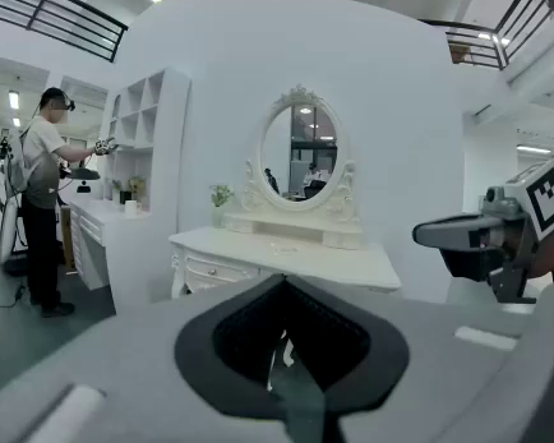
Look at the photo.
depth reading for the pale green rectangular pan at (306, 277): can't see any pale green rectangular pan
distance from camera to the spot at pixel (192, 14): 48 inches
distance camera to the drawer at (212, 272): 33 inches
